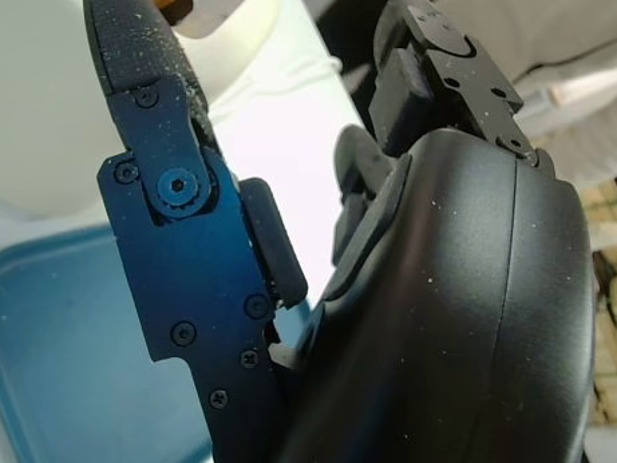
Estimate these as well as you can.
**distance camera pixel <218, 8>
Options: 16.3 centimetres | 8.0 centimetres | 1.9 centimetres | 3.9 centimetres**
16.3 centimetres

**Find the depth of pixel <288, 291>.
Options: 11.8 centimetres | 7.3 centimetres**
7.3 centimetres

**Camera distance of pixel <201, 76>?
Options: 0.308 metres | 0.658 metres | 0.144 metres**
0.144 metres

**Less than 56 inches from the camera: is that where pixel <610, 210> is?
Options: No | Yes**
No

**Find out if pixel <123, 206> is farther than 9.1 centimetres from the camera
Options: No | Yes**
No

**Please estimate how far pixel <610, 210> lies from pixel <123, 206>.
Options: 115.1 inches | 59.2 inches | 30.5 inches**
115.1 inches

